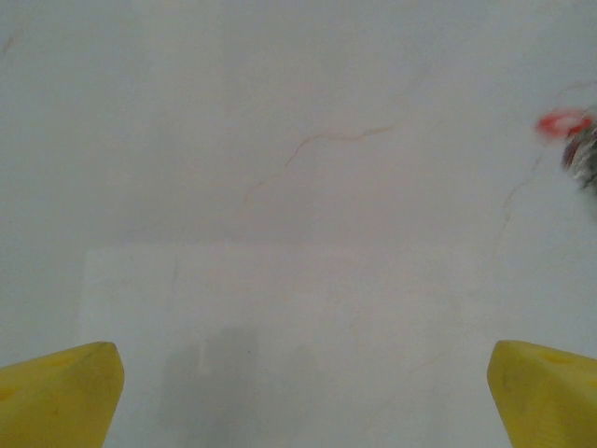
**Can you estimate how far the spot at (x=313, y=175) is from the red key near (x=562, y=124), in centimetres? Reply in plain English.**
The vector from the red key near (x=562, y=124) to the spot at (x=313, y=175) has a length of 22.4 cm.

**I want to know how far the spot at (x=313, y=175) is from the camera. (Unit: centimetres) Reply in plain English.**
The z-distance from the camera to the spot at (x=313, y=175) is 25.1 cm.

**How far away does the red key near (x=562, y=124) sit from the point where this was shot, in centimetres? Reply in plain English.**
Measured from the camera, the red key near (x=562, y=124) is 30.5 cm away.

